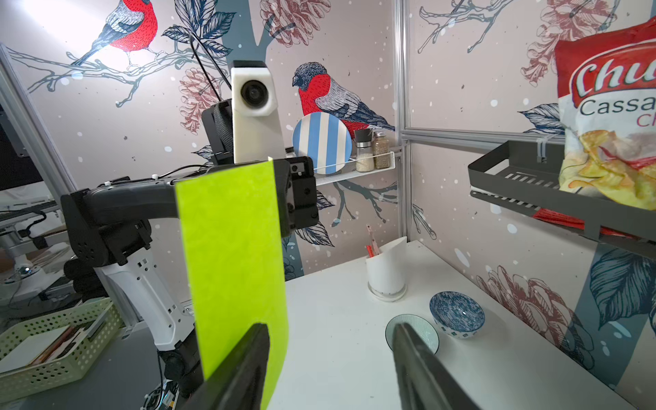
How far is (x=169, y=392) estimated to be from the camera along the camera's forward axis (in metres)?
0.505

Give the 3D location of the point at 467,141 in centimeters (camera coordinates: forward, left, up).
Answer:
(60.1, -36.0, 14.9)

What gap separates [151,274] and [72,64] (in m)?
0.534

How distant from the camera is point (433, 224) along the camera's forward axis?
84.9 cm

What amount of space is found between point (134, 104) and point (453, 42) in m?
0.869

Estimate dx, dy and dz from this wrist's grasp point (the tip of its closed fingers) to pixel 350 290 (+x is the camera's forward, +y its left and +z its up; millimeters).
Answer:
(647, -67, -213)

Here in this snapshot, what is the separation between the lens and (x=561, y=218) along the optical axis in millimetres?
332

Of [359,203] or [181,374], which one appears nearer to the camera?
[181,374]

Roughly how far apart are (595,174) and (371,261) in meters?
0.462

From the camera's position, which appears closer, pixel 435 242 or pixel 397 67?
pixel 397 67

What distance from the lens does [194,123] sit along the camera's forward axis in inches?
26.42

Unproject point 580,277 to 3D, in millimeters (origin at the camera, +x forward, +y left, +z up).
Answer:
(469, -513, -142)

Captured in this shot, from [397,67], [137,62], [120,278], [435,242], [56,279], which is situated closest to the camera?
[120,278]

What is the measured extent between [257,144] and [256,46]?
1.975ft

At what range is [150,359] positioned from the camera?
610 mm

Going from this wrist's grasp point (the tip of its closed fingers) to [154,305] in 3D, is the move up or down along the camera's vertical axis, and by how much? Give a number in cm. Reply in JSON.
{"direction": "down", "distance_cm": 13.2}

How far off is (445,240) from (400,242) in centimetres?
28.4

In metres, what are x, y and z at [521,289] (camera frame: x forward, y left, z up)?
(0.584, -0.489, -0.205)

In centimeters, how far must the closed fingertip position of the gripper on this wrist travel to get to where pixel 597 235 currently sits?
40.0

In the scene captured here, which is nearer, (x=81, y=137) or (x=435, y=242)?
(x=81, y=137)

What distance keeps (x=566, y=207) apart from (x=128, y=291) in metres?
0.718

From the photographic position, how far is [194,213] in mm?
70

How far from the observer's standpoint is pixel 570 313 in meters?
0.494

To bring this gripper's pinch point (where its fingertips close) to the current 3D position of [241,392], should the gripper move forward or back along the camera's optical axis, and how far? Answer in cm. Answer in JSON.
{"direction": "back", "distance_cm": 2.5}

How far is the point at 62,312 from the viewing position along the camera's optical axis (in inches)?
28.57

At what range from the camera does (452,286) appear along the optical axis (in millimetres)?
698

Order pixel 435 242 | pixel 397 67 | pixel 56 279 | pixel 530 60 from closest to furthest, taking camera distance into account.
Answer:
1. pixel 530 60
2. pixel 397 67
3. pixel 435 242
4. pixel 56 279
